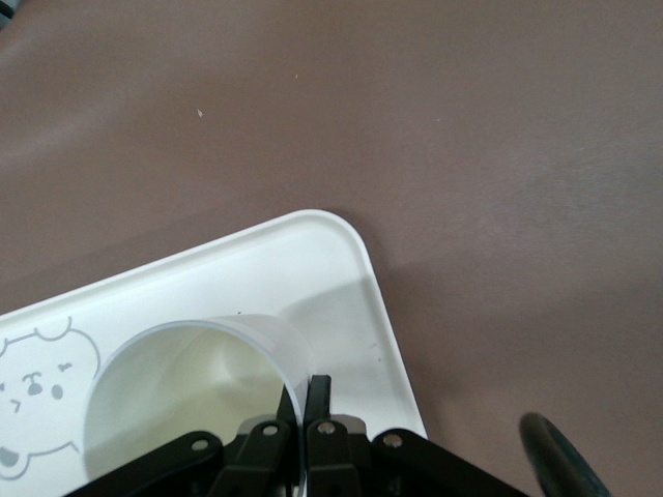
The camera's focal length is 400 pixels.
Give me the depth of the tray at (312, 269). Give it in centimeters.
Close to 23.4 centimeters.

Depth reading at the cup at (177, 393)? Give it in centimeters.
The camera is 18.3 centimeters from the cup at (177, 393).

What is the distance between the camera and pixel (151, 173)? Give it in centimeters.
25.4 centimeters or so.

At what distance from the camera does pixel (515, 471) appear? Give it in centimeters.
I'd say 21.8 centimeters.

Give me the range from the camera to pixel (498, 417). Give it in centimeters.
About 22.0 centimeters.

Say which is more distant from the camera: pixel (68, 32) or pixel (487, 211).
Pixel (68, 32).

